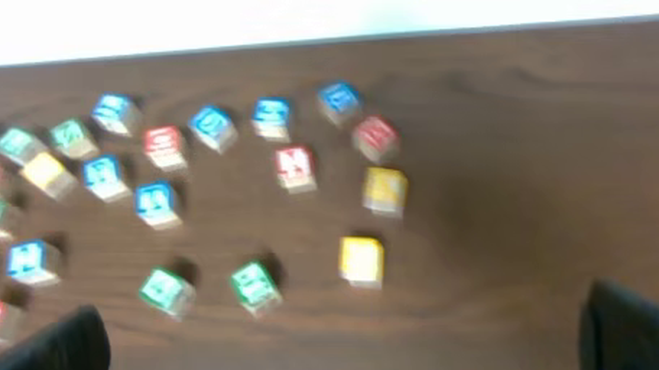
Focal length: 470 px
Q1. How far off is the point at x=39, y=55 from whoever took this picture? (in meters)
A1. about 0.590 meters

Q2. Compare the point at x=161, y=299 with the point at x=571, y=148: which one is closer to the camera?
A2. the point at x=161, y=299

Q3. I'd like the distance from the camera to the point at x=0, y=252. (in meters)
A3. about 0.475 meters

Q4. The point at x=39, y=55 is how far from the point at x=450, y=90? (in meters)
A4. about 0.516 meters

